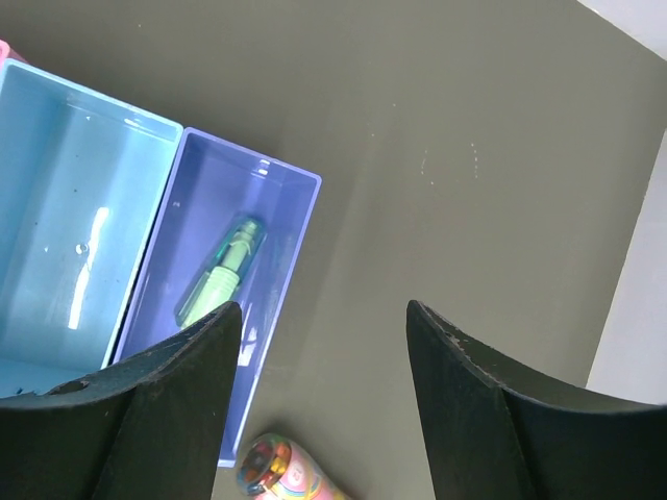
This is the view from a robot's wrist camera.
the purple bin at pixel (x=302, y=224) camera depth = 0.223 meters
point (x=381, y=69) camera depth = 0.301 meters
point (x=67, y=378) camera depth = 0.246 meters
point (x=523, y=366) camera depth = 0.088 meters
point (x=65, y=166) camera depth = 0.238 meters
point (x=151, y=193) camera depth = 0.255 meters
